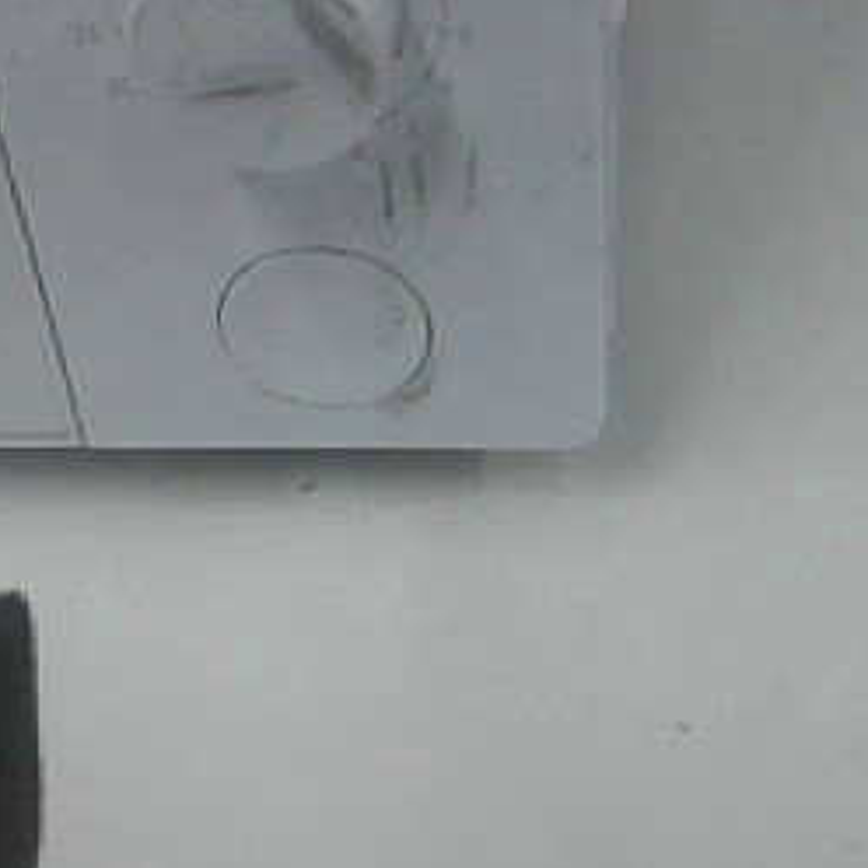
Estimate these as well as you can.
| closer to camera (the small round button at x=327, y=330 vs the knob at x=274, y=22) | the knob |
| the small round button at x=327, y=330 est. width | 0.04 m |
